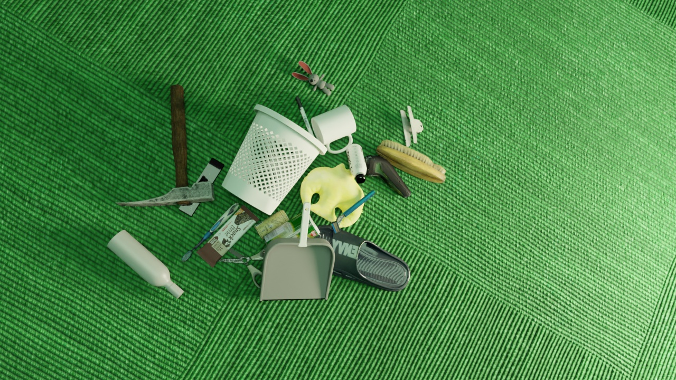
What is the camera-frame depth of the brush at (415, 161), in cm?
124.0
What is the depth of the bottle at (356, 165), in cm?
119.7
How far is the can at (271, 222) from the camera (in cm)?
116.9
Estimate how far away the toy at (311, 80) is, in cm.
125.3
